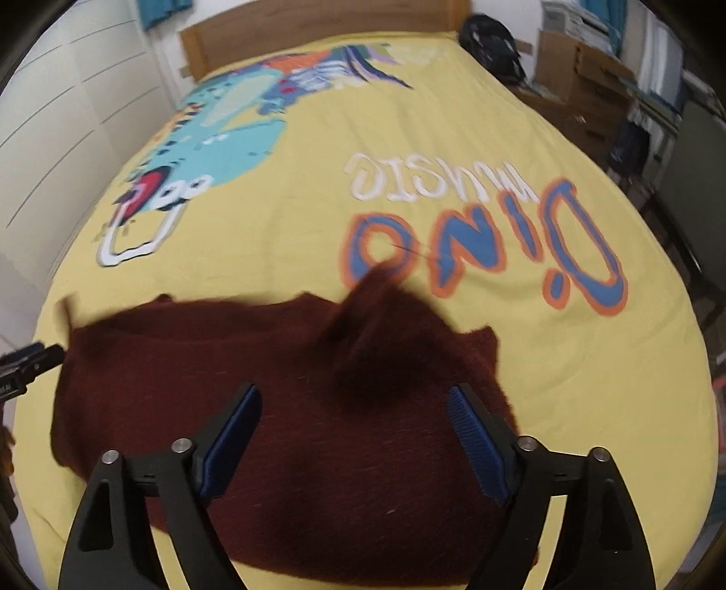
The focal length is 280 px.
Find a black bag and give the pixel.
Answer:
(490,46)

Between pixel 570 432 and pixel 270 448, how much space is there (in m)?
0.244

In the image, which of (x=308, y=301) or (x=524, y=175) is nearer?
(x=308, y=301)

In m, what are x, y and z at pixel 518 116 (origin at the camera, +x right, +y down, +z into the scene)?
(0.407, -0.488, 0.498)

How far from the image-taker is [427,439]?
0.166 metres

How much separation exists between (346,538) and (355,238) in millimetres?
275

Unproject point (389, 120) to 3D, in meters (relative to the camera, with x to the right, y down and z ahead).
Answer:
(0.062, -0.376, 0.466)

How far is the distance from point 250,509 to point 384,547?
9.4 centimetres

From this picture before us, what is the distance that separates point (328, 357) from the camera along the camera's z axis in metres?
0.210

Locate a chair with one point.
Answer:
[699,181]

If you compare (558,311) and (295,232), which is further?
(295,232)

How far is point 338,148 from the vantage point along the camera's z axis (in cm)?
41.5

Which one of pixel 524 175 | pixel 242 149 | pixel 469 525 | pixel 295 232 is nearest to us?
pixel 469 525

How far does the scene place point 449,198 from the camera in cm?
32.1

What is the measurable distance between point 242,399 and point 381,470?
11.3 centimetres

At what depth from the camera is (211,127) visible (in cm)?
61.4

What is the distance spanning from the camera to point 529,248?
26.7 centimetres

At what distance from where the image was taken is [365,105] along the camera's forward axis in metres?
0.528

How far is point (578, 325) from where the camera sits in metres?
0.214
